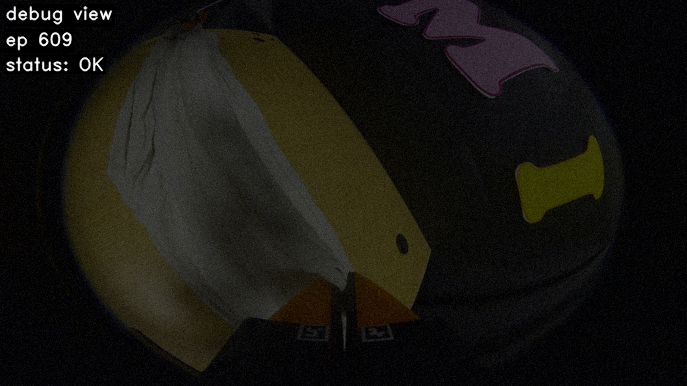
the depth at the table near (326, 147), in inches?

~13.8 in

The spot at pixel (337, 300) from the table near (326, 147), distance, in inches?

~12.2 in

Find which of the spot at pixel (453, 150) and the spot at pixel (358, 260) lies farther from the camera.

the spot at pixel (453, 150)

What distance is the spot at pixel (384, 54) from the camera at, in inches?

~12.1 in

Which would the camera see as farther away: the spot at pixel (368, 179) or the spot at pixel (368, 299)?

the spot at pixel (368, 179)

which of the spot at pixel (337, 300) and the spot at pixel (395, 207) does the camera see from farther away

the spot at pixel (395, 207)

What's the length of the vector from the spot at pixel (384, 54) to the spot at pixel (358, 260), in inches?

~19.0 in

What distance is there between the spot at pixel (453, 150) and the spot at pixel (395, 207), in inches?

~8.0 in

